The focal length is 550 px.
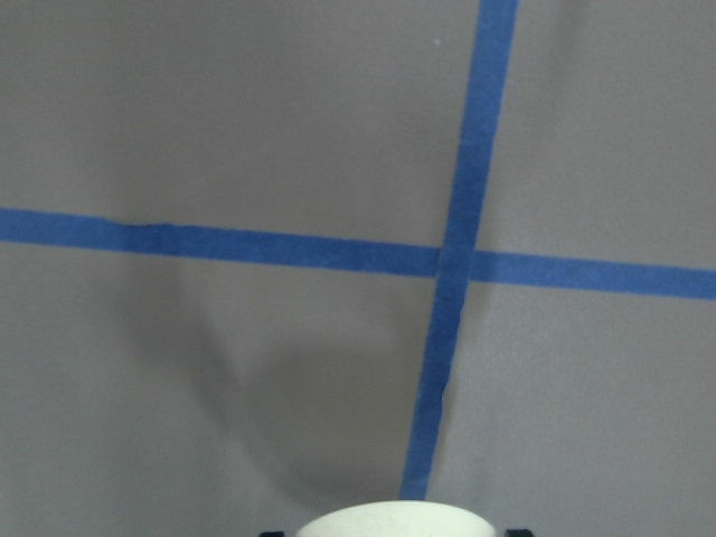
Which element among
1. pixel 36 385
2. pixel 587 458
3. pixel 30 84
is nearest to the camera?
pixel 30 84

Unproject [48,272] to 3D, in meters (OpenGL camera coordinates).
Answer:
(-0.109, -0.001, -0.166)

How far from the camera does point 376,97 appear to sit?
154mm

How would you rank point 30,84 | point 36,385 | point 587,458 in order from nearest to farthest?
point 30,84 → point 36,385 → point 587,458

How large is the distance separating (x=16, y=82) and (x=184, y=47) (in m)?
0.047

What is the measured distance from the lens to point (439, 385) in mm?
184

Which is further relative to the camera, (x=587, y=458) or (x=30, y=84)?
(x=587, y=458)

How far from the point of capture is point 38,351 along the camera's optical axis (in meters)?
0.173

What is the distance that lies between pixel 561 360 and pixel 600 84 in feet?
0.291

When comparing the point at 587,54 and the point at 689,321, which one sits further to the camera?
the point at 689,321

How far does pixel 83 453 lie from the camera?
18.5cm

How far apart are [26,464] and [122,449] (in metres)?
0.034

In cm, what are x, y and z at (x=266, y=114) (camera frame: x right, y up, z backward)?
(-4.0, 4.4, -15.5)

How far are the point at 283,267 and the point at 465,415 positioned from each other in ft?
0.261

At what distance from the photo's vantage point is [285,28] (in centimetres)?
14.8

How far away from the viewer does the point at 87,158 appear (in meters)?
0.157

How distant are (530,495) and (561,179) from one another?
4.55 inches

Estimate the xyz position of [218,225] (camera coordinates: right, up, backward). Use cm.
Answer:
(-5.6, 1.3, -16.4)

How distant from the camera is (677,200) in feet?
0.551

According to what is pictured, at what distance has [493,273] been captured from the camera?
174mm

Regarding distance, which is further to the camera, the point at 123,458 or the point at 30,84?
the point at 123,458

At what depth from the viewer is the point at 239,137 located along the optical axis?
0.157m

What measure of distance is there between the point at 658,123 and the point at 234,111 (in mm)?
123
